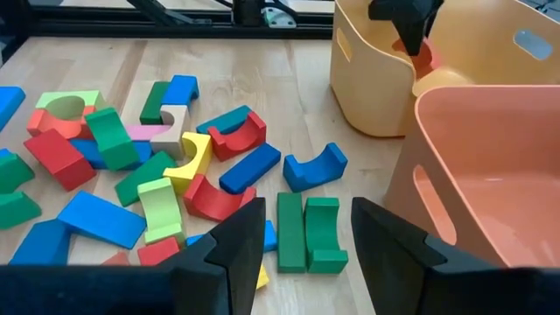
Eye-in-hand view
Input: Of the two sideways gaps around the red block near (51, 149), is the gap to the left border the smaller one?
Output: yes
Input: If this photo were rotated 180 degrees, which side would the red block near (51, 149) be on, left or right?
Output: right
